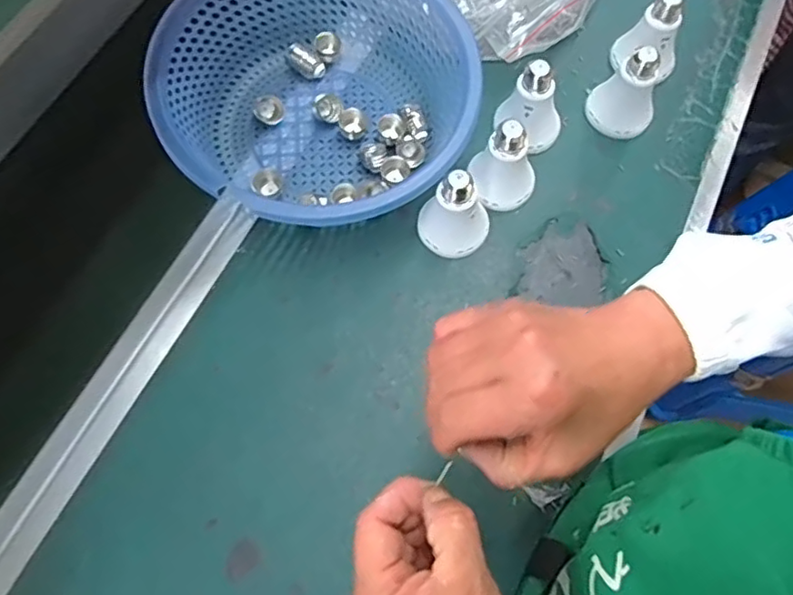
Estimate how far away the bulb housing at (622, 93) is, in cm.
57.9
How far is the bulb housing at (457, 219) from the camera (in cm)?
53.2
